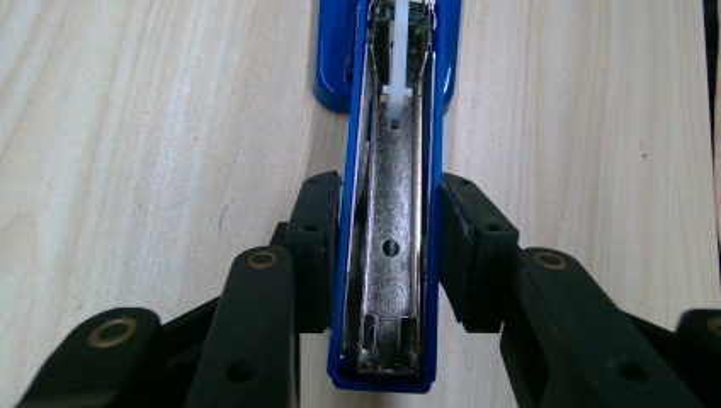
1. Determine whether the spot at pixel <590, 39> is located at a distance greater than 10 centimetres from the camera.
yes
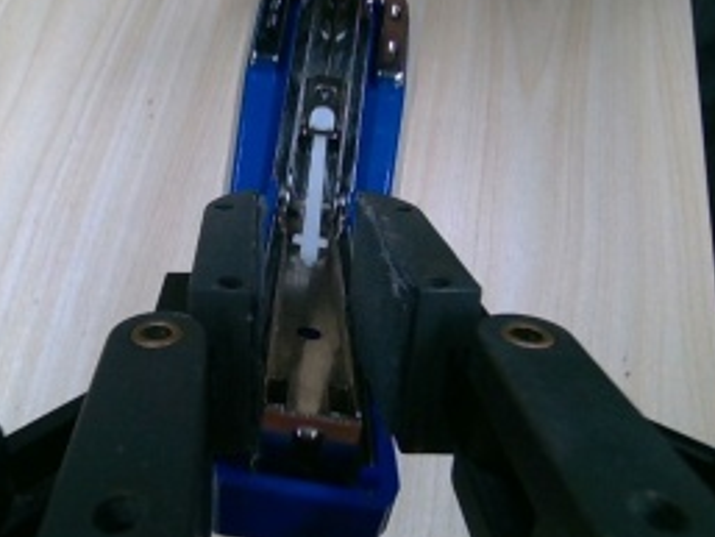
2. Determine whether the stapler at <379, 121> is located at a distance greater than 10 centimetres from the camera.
yes
